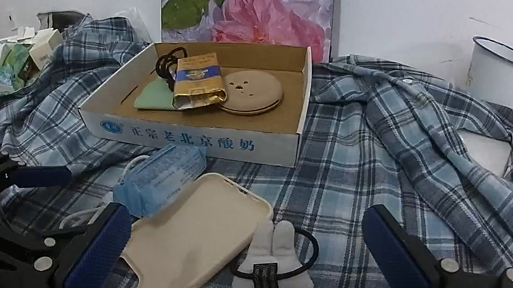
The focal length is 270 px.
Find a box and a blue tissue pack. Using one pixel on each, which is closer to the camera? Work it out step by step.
Box: pixel (269, 137), depth ≈ 22.2 cm
Blue tissue pack: pixel (152, 185), depth ≈ 18.5 cm
Comparison: 18.5 < 22.2
Closer: blue tissue pack
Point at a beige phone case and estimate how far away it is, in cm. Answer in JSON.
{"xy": [174, 249], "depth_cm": 16.6}
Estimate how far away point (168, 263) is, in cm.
15.7
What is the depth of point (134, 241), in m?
0.178
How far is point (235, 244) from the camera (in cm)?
17.1
